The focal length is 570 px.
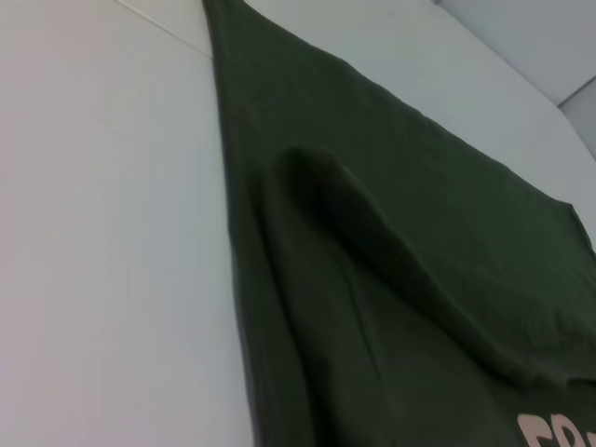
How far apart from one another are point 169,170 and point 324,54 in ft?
0.83

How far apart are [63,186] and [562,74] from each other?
1.06 m

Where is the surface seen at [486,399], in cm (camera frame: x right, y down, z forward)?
(10.4, 9.2, 30.7)

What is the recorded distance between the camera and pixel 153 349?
195 mm

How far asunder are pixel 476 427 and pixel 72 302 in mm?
206

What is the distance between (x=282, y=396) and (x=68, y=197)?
0.359ft

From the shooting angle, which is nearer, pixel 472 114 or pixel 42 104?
pixel 42 104

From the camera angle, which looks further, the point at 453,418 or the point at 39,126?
the point at 453,418

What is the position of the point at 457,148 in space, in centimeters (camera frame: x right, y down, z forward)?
(16.0, -7.6, 55.1)

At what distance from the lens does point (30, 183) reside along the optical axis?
0.666 ft

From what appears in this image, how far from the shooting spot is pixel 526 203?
0.59m

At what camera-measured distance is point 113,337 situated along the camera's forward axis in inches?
7.38

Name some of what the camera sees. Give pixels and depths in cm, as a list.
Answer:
- shirt (390, 279): 30.7 cm

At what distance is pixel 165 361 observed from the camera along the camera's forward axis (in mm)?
195

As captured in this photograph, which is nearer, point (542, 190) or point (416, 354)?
point (416, 354)

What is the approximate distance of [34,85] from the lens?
23.5 cm

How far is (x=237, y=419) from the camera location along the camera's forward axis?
0.656 ft

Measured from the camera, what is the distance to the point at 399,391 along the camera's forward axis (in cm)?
26.3
